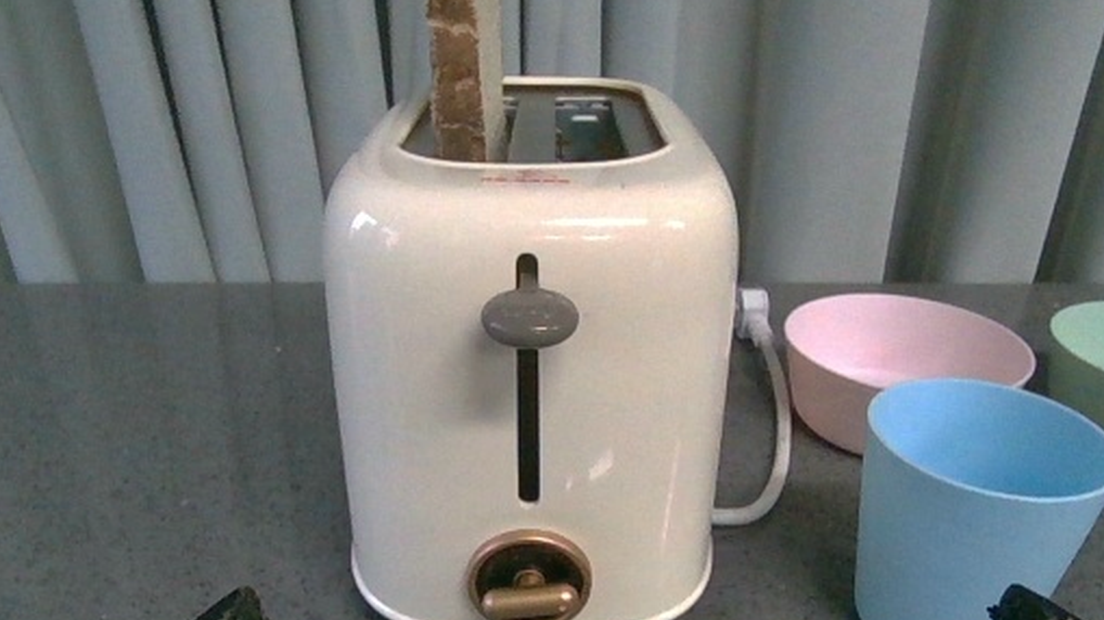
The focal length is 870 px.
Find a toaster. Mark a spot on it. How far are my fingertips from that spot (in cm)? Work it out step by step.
Where the fingertips would meet: at (613, 600), depth: about 10.2 cm
Toaster: at (530, 308), depth: about 21.1 cm
Ahead = object depth - fingertip depth = 21.1 - 10.2 = 10.9 cm
Right of the fingertips: about -1.1 cm
Down from the fingertips: about -4.8 cm
Total distance = sqrt(ahead^2 + right^2 + down^2) = sqrt(10.9^2 + (-1.1)^2 + (-4.8)^2) = 12.0 cm
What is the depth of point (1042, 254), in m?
0.636
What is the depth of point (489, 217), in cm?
22.7
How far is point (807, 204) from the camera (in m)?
0.588
